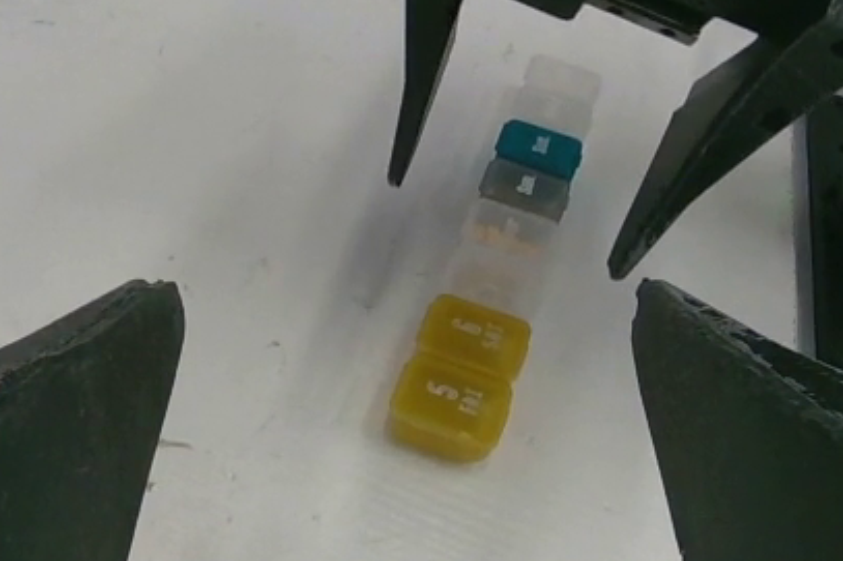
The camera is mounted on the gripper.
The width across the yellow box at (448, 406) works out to 4.1 centimetres.
